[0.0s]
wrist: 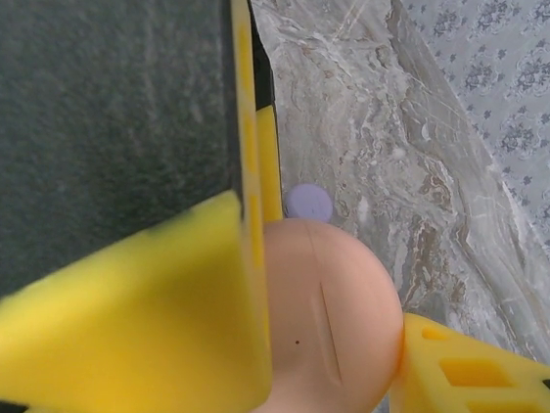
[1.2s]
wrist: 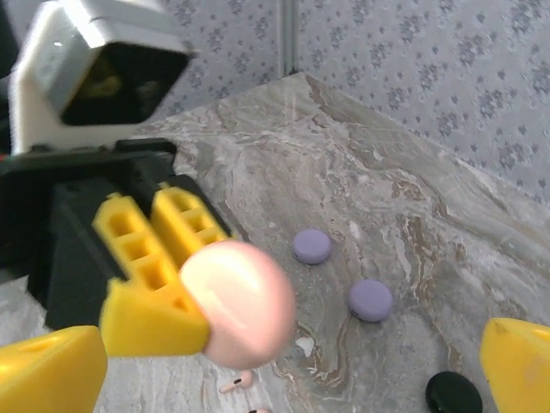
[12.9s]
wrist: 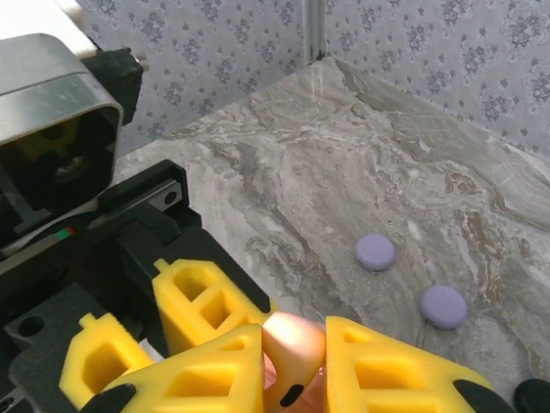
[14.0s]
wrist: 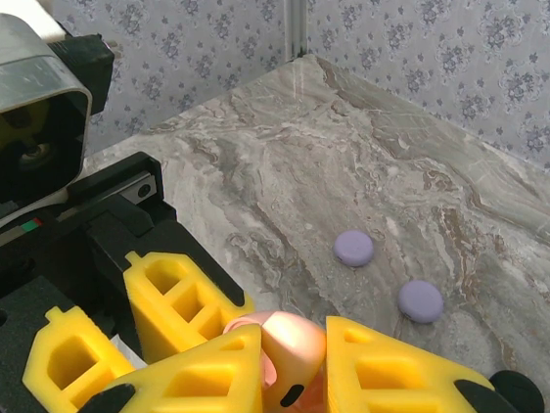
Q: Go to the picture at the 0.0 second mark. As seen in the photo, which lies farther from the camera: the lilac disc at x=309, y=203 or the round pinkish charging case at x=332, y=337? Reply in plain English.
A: Of the lilac disc at x=309, y=203 and the round pinkish charging case at x=332, y=337, the one farther from the camera is the lilac disc.
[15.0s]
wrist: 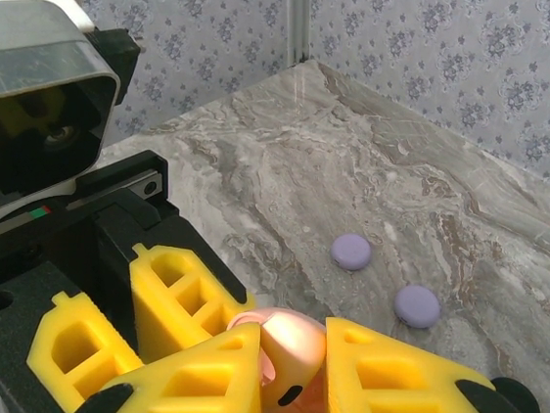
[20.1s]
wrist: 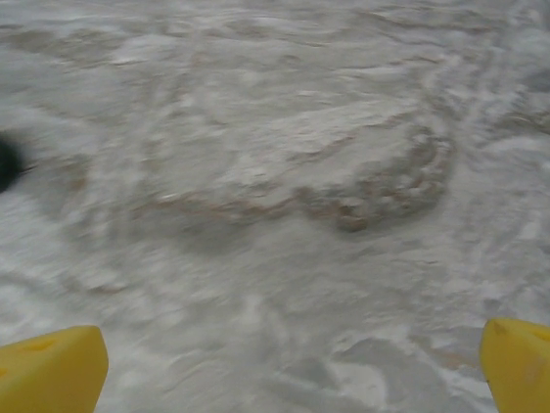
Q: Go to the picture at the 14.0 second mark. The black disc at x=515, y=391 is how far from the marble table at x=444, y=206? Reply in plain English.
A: The straight-line distance between the marble table at x=444, y=206 and the black disc at x=515, y=391 is 25.1 cm.
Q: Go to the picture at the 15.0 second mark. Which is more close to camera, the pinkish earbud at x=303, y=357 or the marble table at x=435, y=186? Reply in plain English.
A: In the depth comparison of the pinkish earbud at x=303, y=357 and the marble table at x=435, y=186, the closer one is the pinkish earbud.
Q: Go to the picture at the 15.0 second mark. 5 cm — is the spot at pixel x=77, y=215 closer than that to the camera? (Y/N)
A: N
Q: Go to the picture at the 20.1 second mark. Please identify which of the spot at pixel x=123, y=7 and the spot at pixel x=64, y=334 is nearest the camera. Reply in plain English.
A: The spot at pixel x=123, y=7 and the spot at pixel x=64, y=334 differ in depth, and the closer of them is the spot at pixel x=64, y=334.
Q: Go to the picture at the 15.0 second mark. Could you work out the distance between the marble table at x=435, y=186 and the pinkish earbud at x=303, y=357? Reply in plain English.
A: The straight-line distance between the marble table at x=435, y=186 and the pinkish earbud at x=303, y=357 is 54.8 cm.
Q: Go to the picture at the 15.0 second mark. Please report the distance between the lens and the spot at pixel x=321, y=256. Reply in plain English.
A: The distance between the lens and the spot at pixel x=321, y=256 is 49.5 cm.
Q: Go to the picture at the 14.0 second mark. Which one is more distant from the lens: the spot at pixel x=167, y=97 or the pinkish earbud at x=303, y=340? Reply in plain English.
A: Of the spot at pixel x=167, y=97 and the pinkish earbud at x=303, y=340, the one with the larger depth is the spot at pixel x=167, y=97.
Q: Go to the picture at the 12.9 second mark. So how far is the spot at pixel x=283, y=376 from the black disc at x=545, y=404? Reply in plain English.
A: The distance from the spot at pixel x=283, y=376 to the black disc at x=545, y=404 is 38.7 cm.
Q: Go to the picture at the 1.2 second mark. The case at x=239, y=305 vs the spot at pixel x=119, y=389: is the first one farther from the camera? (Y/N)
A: N
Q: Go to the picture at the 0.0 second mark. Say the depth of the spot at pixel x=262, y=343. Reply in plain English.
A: Along the camera's viewing axis, the spot at pixel x=262, y=343 is 6.3 cm out.
